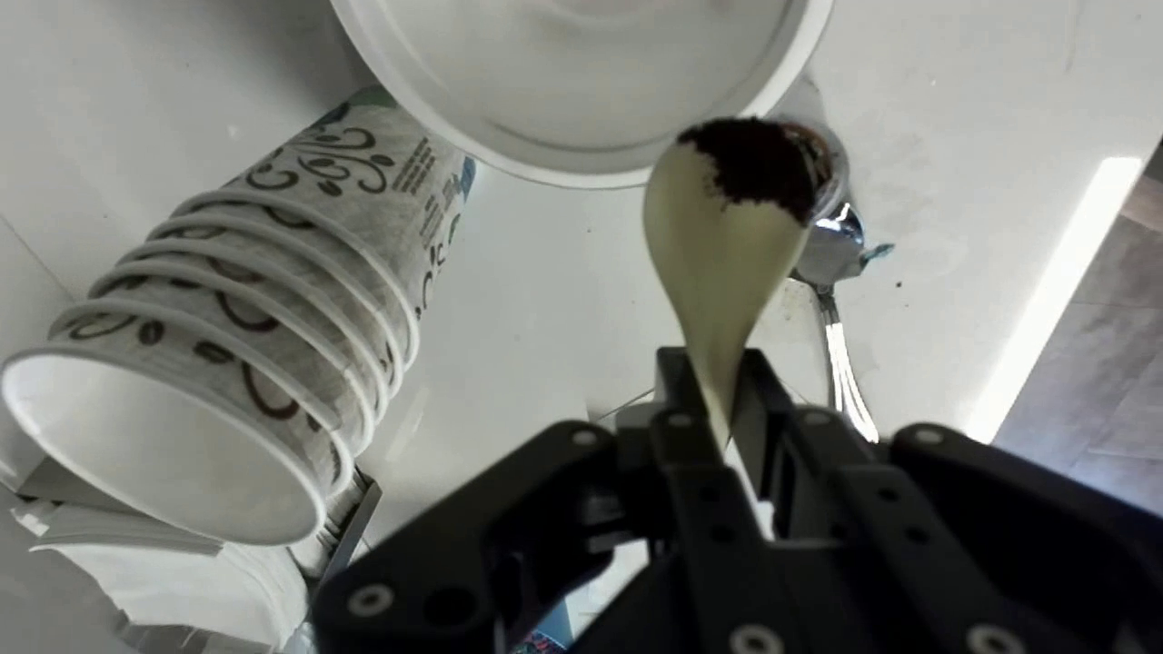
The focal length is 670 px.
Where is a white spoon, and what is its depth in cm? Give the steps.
Position in the image: (732, 184)
Edges: (648, 245), (772, 294)
Size in the image = sqrt((772 - 648)**2 + (294 - 245)**2) = 133 px
Actual size ~ 3.1 cm
Depth = focal length * actual size / size in the image = 670 * 3.1 / 133 = 15.6 cm
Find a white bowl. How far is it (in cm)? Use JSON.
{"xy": [559, 84], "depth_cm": 24.6}
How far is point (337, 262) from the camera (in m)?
0.196
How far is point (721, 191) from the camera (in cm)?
14.9
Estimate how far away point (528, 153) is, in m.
0.238
